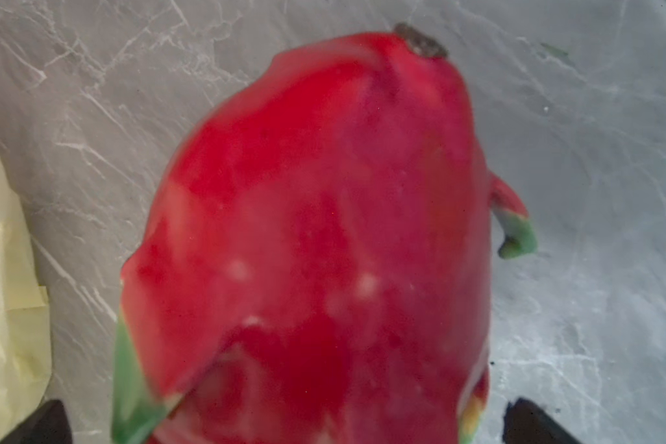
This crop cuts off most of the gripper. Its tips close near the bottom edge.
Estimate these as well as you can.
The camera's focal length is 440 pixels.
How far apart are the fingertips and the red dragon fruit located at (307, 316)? Around 3.4 cm
